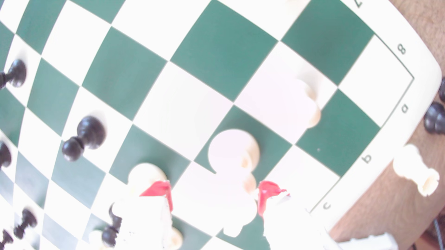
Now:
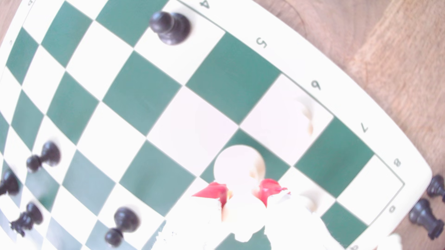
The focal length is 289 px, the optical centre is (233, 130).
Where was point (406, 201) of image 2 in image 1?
[419, 101]
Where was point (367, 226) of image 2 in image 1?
[379, 127]
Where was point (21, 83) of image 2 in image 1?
out of view
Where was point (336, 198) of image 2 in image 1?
[337, 86]
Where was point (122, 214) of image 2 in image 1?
[81, 125]
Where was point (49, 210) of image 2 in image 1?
[13, 146]
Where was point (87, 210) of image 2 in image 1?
[47, 133]
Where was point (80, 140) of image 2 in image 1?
[42, 50]
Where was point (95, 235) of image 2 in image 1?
[57, 165]
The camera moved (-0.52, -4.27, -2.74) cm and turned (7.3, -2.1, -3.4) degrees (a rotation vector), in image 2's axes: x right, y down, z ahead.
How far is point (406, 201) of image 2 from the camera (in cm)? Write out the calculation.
Same point in image 1: (419, 101)
Lens distortion: too large to triangulate
Estimated depth ≈ 15.6 cm
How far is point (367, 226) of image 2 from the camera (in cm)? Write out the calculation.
Same point in image 1: (379, 127)
Lens distortion: too large to triangulate
Estimated depth ≈ 16.1 cm
